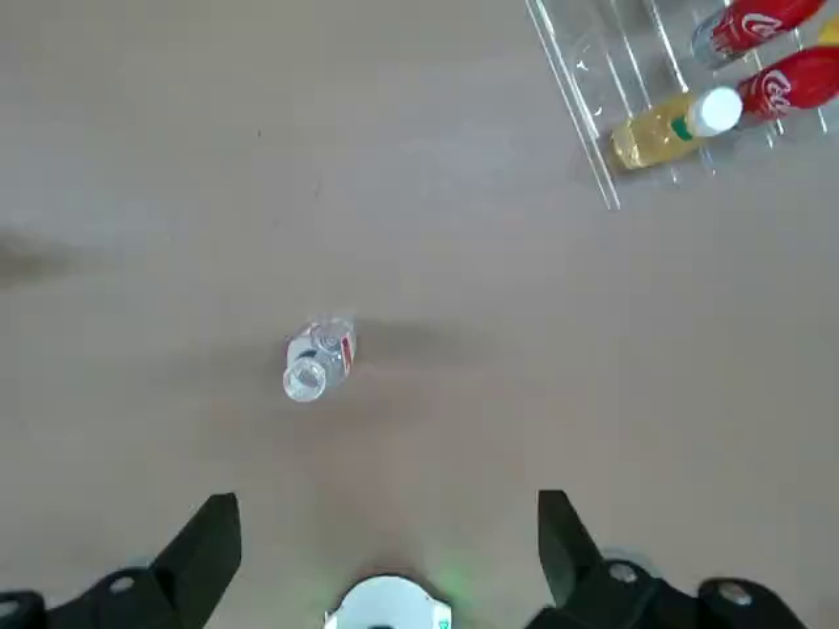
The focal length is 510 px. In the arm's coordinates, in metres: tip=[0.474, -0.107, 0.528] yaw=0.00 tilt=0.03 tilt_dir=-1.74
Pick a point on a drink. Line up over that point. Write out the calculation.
Drink: at (315, 361)
Where the gripper would land: (418, 298)
Gap right in the image ≈ -0.101 m
Gap up in the image ≈ -0.041 m
Image right, in the arm's axes = (cos(yaw), sin(yaw)) = (cos(0.00), sin(0.00)) = (1.000, 0.000)
Image up, in the arm's axes = (-sin(yaw), cos(yaw)) = (0.000, 1.000)
Move = gap right × image right + gap up × image up = -0.101 × (1.000, 0.000) + (-0.041) × (0.000, 1.000) = (-0.101, -0.041) m
New position = tip + move = (0.474, -0.107) + (-0.101, -0.041) = (0.373, -0.148) m
Length of the move = √((-0.101)² + (-0.041)²) = 0.109 m
Lined up already (within 0.02 m)? 0.109 ≥ 0.02, so no
